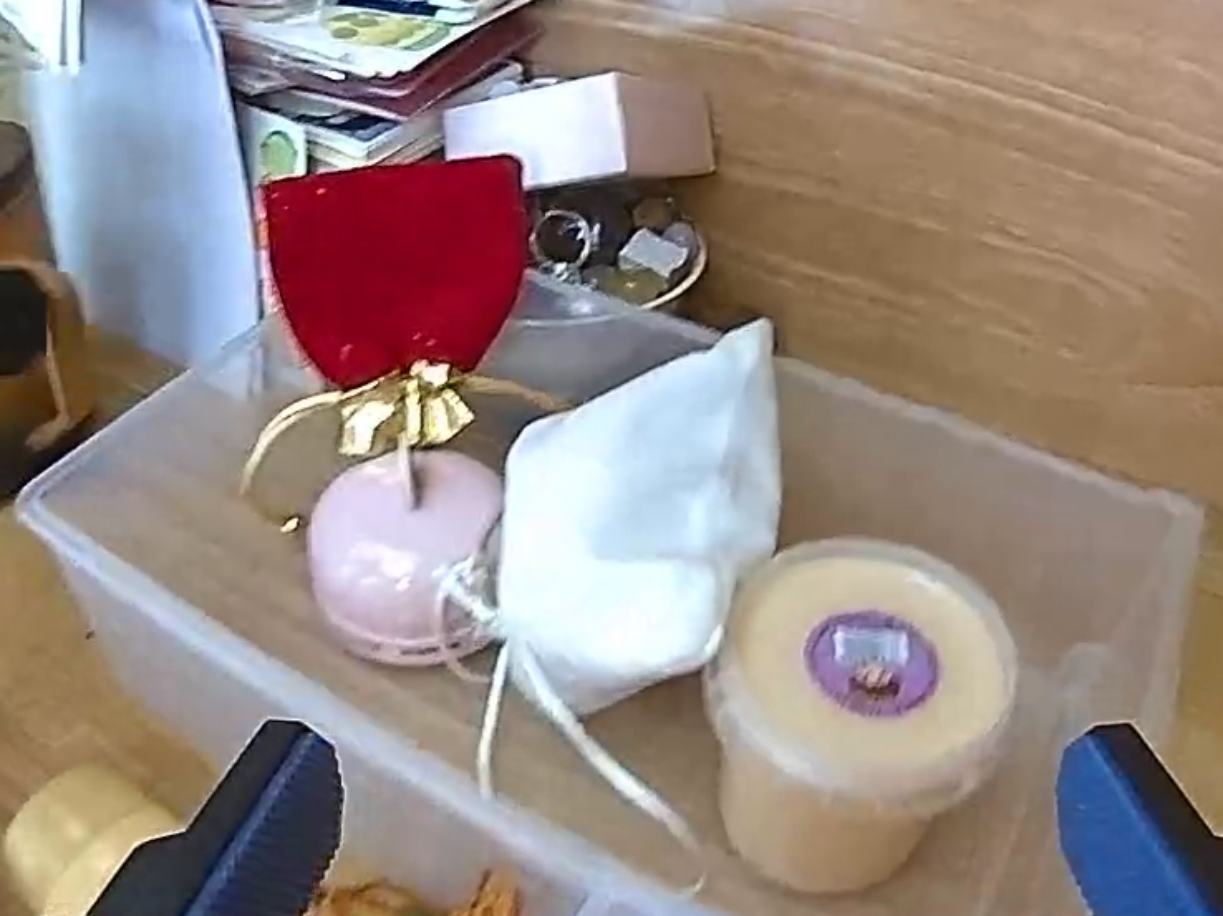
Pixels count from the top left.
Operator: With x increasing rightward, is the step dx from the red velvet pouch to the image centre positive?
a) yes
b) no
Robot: a
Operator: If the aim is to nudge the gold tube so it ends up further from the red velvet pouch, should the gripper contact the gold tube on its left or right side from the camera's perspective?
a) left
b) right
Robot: b
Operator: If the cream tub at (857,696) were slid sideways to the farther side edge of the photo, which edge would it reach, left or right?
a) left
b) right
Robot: a
